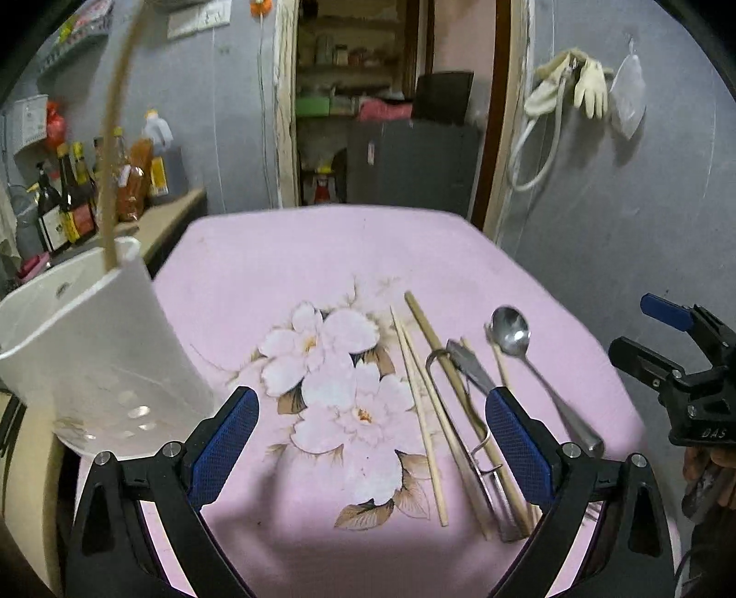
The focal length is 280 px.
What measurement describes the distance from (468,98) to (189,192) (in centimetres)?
117.0

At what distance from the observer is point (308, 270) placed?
300mm

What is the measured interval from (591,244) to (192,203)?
1.093m

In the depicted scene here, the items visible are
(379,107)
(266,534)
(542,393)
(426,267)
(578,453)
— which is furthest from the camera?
(379,107)

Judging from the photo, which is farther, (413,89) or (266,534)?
(413,89)

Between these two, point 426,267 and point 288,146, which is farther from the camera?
point 288,146

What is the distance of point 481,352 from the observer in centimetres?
22.3

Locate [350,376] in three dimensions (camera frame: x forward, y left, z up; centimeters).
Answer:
(20.0, 1.4, -4.7)

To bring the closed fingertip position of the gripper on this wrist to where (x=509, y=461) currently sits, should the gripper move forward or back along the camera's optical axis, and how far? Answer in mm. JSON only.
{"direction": "back", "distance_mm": 49}

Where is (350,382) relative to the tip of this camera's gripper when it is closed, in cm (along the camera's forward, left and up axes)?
(6.6, 1.4, -1.6)

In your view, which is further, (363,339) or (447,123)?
(447,123)

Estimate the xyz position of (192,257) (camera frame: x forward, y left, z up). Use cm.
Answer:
(31.7, 23.4, 7.0)

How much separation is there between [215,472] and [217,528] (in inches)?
3.65

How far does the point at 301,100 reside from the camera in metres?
1.372

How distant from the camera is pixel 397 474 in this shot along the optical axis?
145 millimetres

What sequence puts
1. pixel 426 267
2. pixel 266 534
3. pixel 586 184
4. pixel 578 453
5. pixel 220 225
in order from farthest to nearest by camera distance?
pixel 586 184 → pixel 220 225 → pixel 426 267 → pixel 266 534 → pixel 578 453

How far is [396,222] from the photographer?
16.14 inches

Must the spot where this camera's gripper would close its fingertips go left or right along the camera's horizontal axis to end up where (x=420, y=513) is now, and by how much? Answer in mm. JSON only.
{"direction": "right", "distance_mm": 29}

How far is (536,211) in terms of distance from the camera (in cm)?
83.4

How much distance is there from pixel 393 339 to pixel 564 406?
0.507ft

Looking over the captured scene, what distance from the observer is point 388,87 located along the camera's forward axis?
1.511 metres

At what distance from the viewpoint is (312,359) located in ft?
0.688

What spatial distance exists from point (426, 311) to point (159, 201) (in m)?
0.674

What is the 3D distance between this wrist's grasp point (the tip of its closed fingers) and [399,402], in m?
0.067

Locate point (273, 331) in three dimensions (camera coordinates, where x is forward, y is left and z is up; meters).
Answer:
(0.231, 0.082, -0.018)

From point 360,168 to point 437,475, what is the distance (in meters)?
1.370

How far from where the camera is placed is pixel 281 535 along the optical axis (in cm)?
11.0
